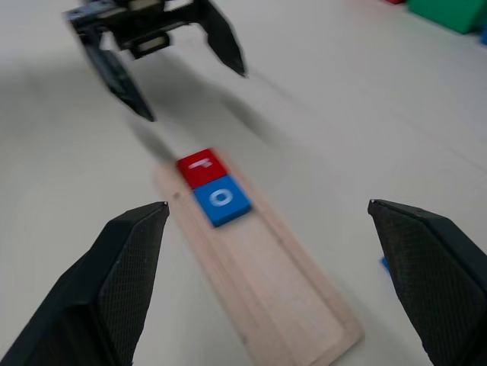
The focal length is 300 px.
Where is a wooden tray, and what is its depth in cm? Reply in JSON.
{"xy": [291, 318], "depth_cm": 16.9}
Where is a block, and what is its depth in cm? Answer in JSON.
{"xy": [222, 200], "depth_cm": 21.4}
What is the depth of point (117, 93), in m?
0.202
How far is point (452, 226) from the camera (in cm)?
7.3
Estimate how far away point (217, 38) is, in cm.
23.6
